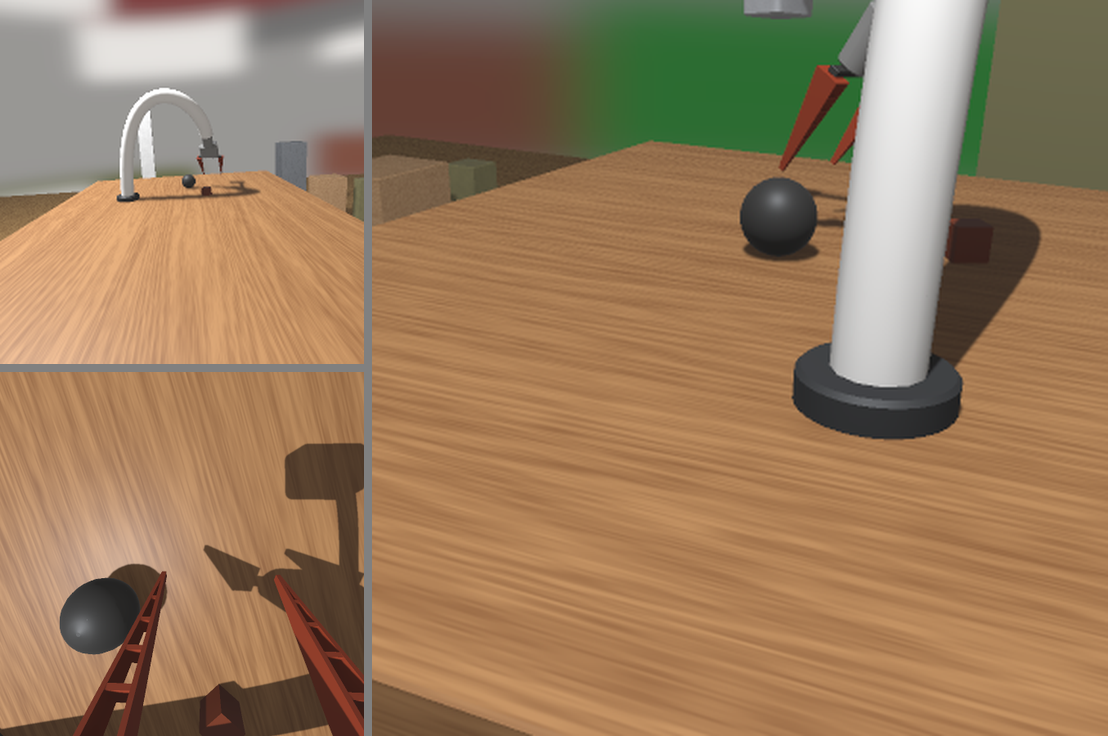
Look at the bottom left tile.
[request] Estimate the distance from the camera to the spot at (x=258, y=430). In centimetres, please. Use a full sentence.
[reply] The distance from the camera to the spot at (x=258, y=430) is 15.1cm.
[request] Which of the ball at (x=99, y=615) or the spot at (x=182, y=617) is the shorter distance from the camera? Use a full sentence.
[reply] In the depth comparison of the ball at (x=99, y=615) and the spot at (x=182, y=617), the closer one is the ball at (x=99, y=615).
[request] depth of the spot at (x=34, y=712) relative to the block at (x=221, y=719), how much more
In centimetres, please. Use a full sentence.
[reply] Along the optical axis, the spot at (x=34, y=712) is offset behind the block at (x=221, y=719) by 7.0cm.
